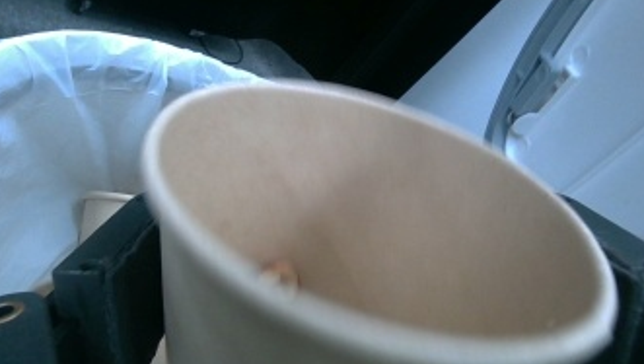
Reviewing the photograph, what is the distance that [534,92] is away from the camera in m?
0.18

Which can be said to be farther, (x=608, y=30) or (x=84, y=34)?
(x=608, y=30)

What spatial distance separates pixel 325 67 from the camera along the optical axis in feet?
5.42

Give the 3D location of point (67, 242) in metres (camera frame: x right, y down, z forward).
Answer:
(-0.110, 0.026, 0.178)

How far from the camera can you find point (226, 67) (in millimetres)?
175

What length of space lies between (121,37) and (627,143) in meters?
0.19

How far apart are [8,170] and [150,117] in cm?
5.7

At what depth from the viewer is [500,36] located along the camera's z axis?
1.38 metres

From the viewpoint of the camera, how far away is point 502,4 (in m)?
1.34

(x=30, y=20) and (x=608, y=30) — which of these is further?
(x=30, y=20)

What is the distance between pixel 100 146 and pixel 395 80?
1422mm

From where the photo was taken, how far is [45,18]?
1.06m

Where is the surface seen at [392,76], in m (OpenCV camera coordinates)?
(0.246, -0.371, 1.498)

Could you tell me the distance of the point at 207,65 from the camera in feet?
0.55

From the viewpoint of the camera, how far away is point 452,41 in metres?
1.38

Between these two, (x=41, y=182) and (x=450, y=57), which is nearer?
(x=41, y=182)

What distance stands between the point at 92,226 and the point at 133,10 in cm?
127.3

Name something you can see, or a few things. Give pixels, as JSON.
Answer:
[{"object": "paper cup", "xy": [357, 269]}]
